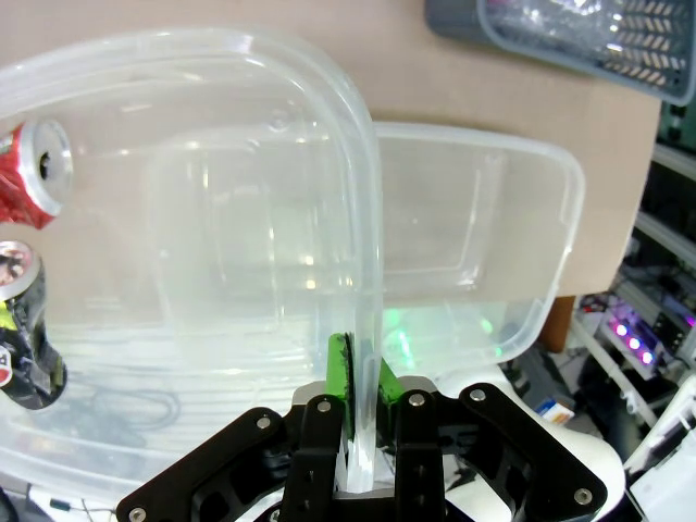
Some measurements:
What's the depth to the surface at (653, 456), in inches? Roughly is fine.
About 43 inches
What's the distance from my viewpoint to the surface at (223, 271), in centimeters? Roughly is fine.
About 34 centimeters
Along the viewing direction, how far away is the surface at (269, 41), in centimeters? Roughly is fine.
About 28 centimeters
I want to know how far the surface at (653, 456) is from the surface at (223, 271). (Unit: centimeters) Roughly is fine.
About 166 centimeters
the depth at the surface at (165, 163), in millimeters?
About 295 millimeters
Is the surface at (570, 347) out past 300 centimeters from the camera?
Nope
